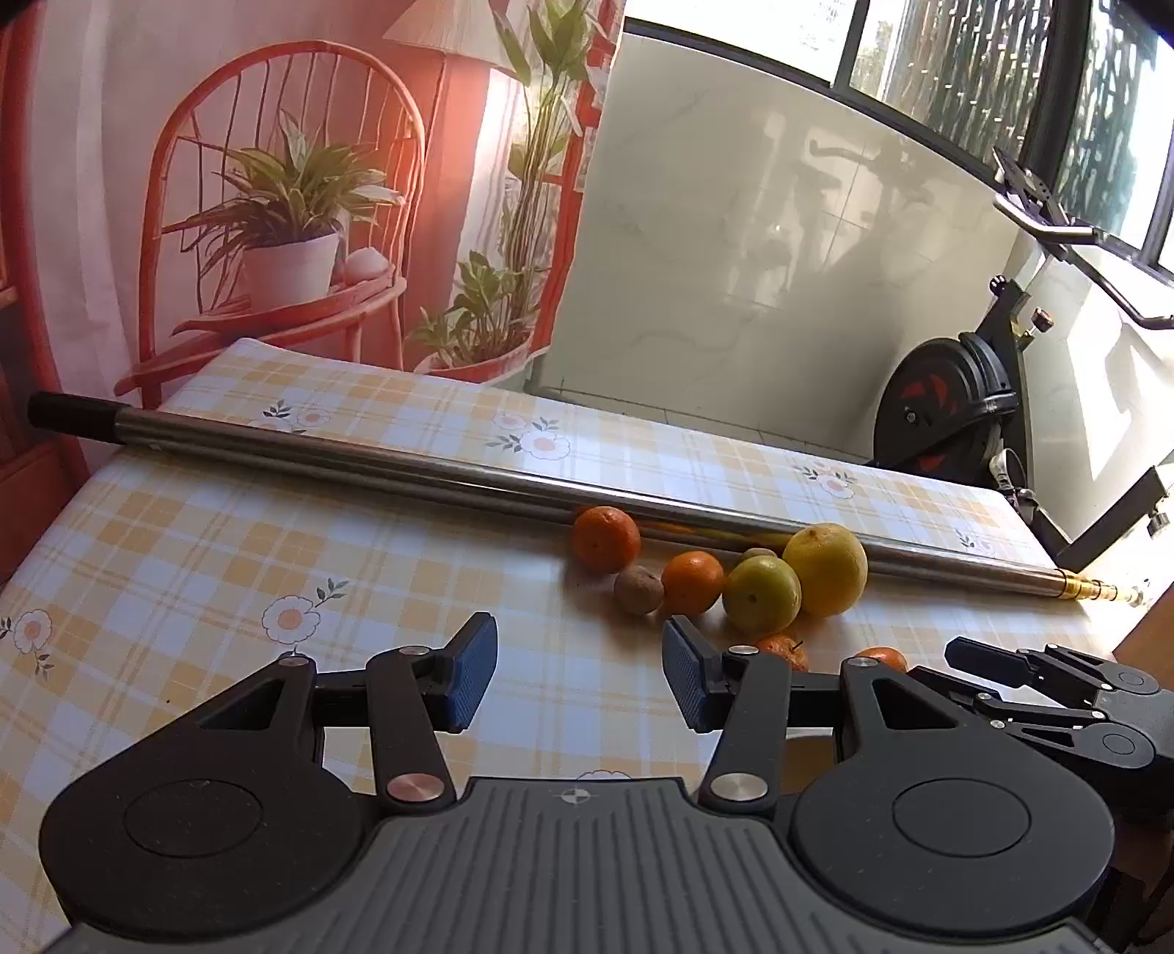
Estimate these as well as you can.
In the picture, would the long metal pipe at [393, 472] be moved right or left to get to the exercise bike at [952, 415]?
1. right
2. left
1

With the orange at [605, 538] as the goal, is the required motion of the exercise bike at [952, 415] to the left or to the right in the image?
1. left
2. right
1

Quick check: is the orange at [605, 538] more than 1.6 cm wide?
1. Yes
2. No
1

